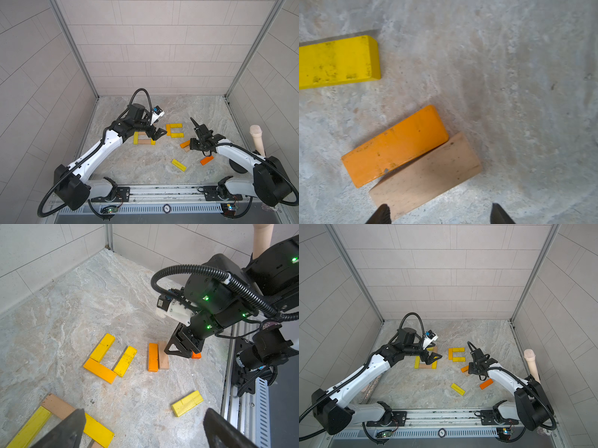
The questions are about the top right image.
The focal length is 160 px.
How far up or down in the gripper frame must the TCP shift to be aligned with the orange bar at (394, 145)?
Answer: Estimate: 14 mm up.
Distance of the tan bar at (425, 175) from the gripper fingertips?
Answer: 33 mm in a straight line.
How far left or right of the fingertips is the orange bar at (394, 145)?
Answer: Looks like 34 mm to the left.
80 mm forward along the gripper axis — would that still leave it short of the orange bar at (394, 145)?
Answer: No
